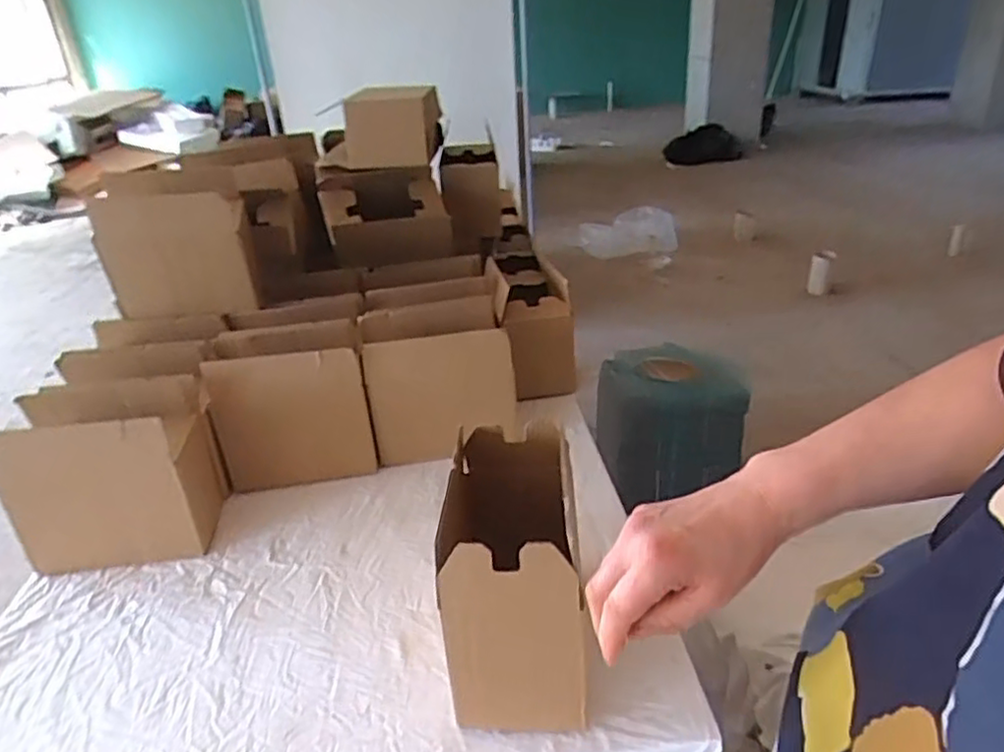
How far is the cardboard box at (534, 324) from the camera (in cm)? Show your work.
Opposite edges: (537, 258), (559, 396)
Physical span ≈ 26.8 cm
Apparent span = √((559 − 537)² + (396 − 258)²) = 140 px
Focal length ≈ 680 px
Distance from the camera = focal length × physical span ÷ apparent span = 680 × 26.8 ÷ 140 = 130.2 cm
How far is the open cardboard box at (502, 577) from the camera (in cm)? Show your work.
Opposite edges: (496, 427), (522, 730)
Physical span ≈ 32.4 cm
Apparent span = √((522 − 496)² + (730 − 427)²) = 304 px
Distance from the camera = focal length × physical span ÷ apparent span = 680 × 32.4 ÷ 304 = 72.5 cm
